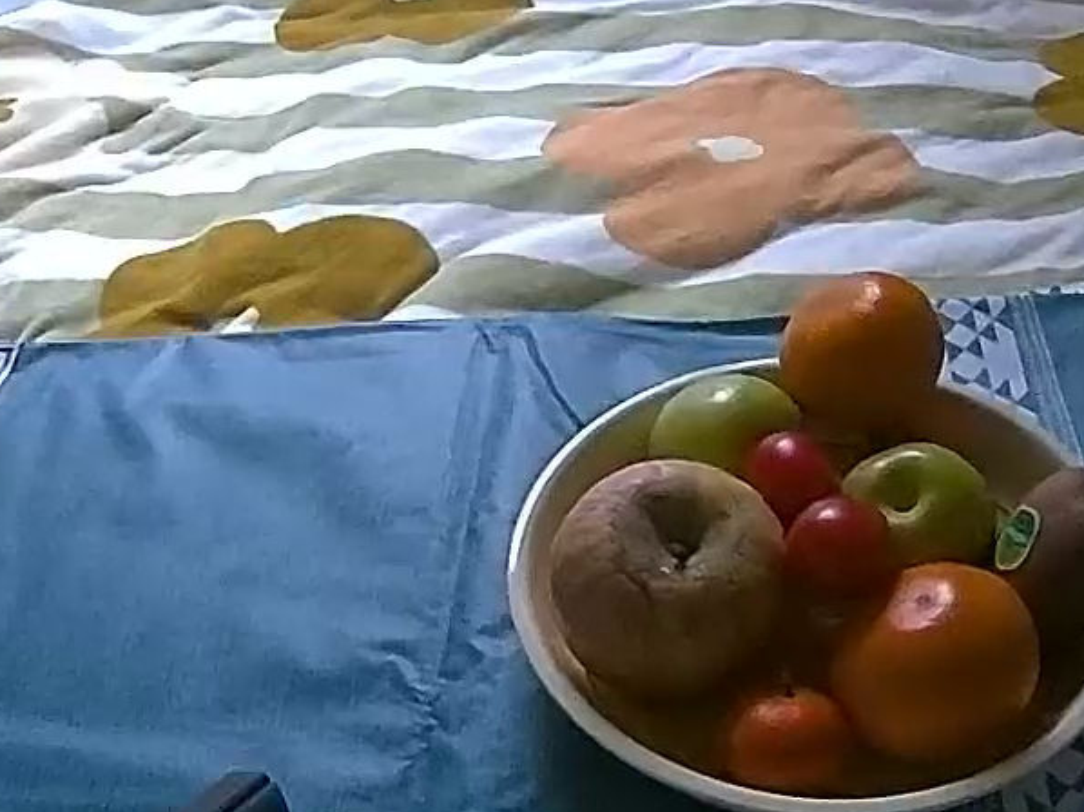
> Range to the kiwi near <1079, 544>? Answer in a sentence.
From where the picture was taken, the kiwi near <1079, 544> is about 39.6 centimeters away.
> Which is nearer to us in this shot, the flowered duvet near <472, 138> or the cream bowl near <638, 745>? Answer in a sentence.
Weighing the flowered duvet near <472, 138> against the cream bowl near <638, 745> for camera distance, the nearer is the cream bowl.
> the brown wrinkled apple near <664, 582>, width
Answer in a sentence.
To grasp the brown wrinkled apple near <664, 582>, the gripper must open about 6.9 centimeters.
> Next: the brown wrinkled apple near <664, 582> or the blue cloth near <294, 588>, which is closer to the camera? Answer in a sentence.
Looking at the brown wrinkled apple near <664, 582> and the blue cloth near <294, 588>, the camera sits closer to the brown wrinkled apple.
